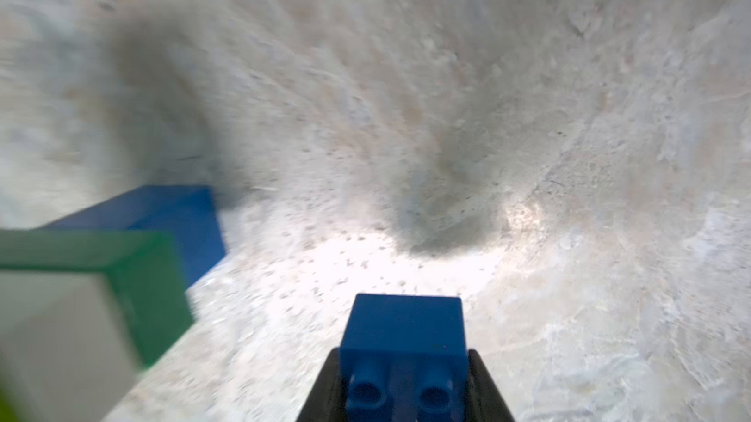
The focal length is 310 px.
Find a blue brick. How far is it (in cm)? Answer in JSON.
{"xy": [403, 347], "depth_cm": 7.7}
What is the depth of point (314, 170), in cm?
12.2
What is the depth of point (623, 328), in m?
0.132
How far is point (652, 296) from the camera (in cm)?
12.6
